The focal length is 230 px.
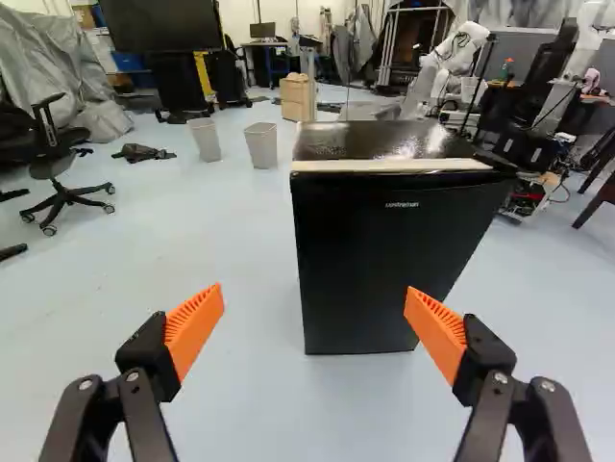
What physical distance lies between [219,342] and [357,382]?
23.63 inches

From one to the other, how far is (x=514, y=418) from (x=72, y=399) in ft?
0.63

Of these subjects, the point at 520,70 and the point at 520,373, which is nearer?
the point at 520,373

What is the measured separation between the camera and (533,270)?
129.4cm

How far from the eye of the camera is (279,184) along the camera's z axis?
210.0 centimetres

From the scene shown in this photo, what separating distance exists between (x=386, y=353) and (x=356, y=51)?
7493 mm

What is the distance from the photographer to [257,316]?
1.09 meters

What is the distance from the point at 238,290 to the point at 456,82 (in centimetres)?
274.2

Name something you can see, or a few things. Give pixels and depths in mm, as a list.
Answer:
- floor [240,384]: 870 mm
- fridge [384,261]: 608 mm

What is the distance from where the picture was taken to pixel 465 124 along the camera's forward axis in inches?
84.02

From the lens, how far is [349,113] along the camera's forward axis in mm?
3693

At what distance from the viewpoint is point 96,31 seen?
334.3 cm

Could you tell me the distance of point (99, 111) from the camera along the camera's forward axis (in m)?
3.13

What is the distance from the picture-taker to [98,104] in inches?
123.62

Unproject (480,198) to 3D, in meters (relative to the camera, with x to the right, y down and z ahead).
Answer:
(0.354, -0.090, 0.492)

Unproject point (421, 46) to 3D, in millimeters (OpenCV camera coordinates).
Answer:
(1949, -3605, 4191)

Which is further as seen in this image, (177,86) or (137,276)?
(177,86)

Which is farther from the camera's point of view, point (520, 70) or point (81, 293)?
point (520, 70)
